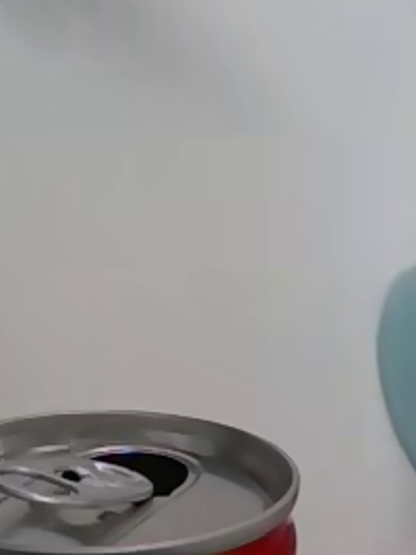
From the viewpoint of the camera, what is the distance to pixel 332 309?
0.383 meters

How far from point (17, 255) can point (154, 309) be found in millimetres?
58

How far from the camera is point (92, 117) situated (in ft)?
1.125

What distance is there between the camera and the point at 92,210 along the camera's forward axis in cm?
32.1

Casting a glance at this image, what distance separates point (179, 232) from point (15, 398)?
0.366 feet

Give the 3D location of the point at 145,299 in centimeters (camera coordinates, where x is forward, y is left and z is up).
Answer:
(31.8, 2.4, -0.9)

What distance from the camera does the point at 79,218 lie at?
1.034ft

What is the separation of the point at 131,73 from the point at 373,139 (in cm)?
15.4

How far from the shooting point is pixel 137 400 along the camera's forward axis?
29.4 cm

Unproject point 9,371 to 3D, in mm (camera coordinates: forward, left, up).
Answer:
(267, 66, -31)

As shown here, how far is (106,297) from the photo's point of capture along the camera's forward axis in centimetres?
30.6

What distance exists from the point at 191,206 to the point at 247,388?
82 mm

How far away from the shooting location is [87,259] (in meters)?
0.309

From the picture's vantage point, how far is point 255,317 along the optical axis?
1.150 ft

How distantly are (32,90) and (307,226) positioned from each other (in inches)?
5.62

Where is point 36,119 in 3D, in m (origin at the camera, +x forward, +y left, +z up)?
(0.324, 0.067, 0.061)

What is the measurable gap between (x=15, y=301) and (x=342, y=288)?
0.171 meters

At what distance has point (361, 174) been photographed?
0.443 meters
